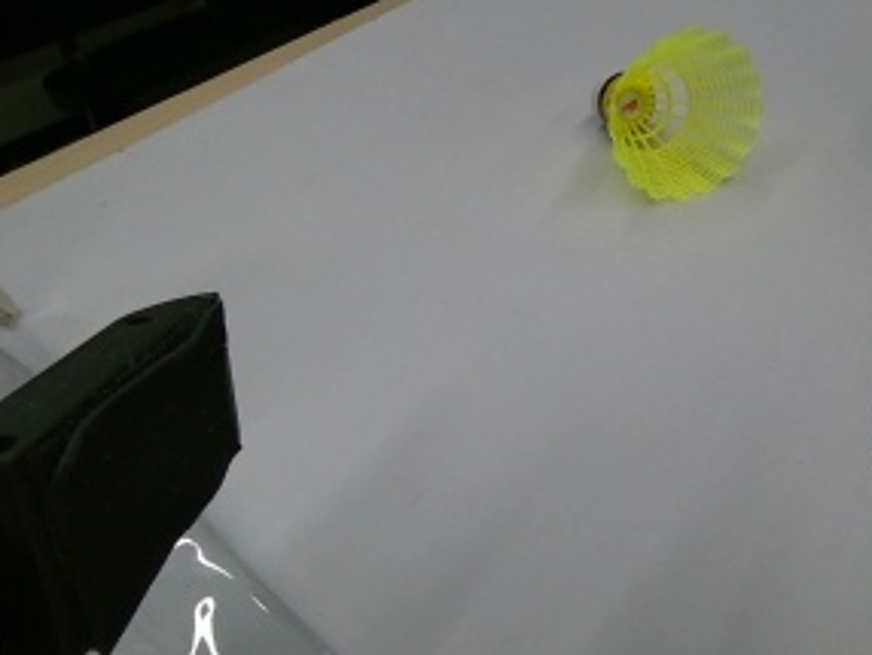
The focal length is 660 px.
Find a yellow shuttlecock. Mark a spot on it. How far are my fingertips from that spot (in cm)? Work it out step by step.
Where the fingertips would meet: pixel (568, 325), depth ~ 11.2 cm
Yellow shuttlecock: pixel (681, 114), depth ~ 27.5 cm
Forward = object depth - fingertip depth = 27.5 - 11.2 = 16.3 cm
Right of the fingertips ~ 6.2 cm
Down from the fingertips ~ -8.5 cm
Total distance = sqrt(forward**2 + right**2 + down**2) = sqrt(16.3**2 + 6.2**2 + (-8.5)**2) = 19.4 cm
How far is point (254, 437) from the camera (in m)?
0.20
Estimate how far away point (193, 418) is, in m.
0.08
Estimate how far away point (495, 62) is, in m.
0.40
